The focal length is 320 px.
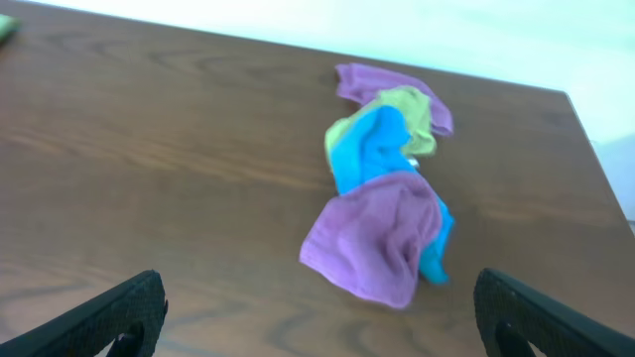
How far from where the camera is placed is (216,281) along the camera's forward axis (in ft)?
1.364

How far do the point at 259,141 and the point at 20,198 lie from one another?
0.343 metres

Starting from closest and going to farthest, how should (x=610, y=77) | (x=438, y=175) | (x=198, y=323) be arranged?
(x=198, y=323), (x=438, y=175), (x=610, y=77)

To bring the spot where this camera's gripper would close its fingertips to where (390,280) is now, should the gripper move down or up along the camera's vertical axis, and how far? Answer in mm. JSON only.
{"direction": "down", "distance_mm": 90}

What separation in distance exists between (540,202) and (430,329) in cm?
30.6

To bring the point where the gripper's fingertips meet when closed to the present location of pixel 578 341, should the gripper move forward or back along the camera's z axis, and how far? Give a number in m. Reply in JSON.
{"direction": "back", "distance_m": 0.036}

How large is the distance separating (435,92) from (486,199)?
9.77 inches

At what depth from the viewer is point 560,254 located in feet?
1.614

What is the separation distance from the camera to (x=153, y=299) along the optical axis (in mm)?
90

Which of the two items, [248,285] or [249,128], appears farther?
[249,128]

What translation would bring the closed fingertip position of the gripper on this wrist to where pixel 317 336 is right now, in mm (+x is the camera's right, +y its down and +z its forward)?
(3, 162, 299)

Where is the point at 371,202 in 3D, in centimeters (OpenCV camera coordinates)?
(7.7, 3.5, 43.6)

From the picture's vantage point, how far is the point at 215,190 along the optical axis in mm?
483

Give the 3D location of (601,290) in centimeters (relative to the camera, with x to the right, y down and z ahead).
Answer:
(42.1, 16.6, 46.7)

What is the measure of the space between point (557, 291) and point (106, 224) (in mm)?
642

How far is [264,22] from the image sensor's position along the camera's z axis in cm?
66.4

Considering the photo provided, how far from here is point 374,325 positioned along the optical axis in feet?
1.340

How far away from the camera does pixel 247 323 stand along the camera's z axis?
39.3 centimetres

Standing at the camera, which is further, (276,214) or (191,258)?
(276,214)

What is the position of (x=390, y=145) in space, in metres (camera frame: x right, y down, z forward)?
(0.118, -0.049, 0.502)

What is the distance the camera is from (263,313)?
401 mm

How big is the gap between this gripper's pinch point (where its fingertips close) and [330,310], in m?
0.346

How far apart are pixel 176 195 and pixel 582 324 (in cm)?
48.3

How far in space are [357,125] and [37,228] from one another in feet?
1.530

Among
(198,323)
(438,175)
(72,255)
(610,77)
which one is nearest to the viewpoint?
(198,323)

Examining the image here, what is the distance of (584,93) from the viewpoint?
709 mm
